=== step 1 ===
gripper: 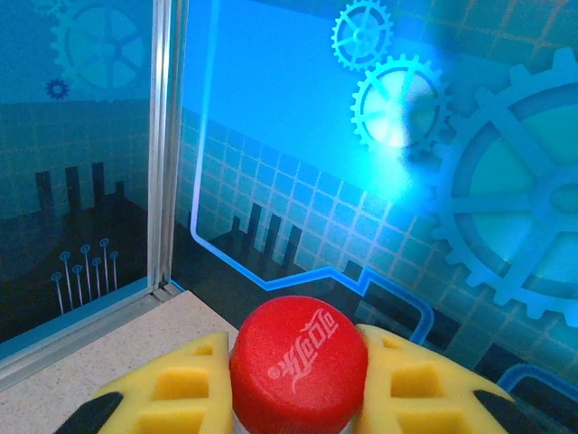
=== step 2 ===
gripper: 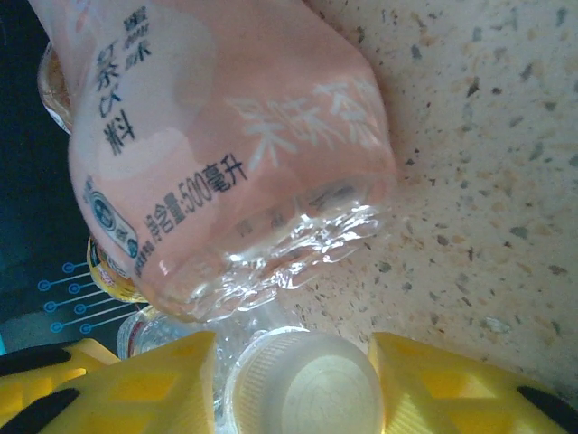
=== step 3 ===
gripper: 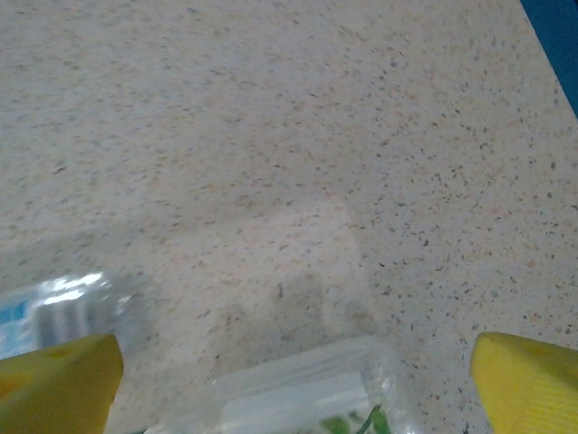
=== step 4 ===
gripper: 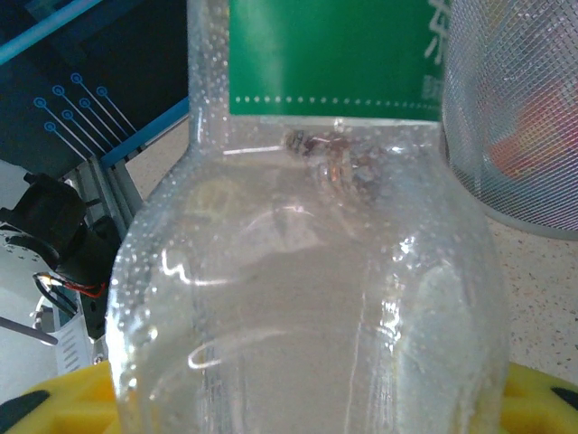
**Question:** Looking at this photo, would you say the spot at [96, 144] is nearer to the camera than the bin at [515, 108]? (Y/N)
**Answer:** N

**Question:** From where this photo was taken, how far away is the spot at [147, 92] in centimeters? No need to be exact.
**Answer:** 68

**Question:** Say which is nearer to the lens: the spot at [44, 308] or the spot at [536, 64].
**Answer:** spot at [536, 64]

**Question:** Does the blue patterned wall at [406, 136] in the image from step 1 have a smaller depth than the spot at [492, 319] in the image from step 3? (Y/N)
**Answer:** N

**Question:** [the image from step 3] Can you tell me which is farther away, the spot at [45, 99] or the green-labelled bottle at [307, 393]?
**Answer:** spot at [45, 99]

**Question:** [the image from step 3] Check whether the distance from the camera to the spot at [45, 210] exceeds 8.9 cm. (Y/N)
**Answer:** Y

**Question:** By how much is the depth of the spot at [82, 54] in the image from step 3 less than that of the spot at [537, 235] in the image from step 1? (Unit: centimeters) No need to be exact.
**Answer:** 16

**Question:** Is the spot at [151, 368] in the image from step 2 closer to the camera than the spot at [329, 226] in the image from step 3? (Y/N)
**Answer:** Y

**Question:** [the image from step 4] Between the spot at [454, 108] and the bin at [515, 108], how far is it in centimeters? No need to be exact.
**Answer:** 6

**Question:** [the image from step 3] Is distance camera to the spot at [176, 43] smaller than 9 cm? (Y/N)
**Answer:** N

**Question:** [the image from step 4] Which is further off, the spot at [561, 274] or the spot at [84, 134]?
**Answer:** spot at [84, 134]

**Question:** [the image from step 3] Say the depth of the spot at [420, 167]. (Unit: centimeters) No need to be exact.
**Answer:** 21

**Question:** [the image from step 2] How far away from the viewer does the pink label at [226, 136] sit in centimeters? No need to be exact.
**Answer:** 5

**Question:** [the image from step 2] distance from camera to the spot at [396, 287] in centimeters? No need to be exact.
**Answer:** 9

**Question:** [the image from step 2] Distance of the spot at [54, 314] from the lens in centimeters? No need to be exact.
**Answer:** 57

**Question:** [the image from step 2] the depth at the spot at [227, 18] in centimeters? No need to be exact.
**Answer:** 6

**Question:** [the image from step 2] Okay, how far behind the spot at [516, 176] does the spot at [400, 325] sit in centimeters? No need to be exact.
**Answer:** 3

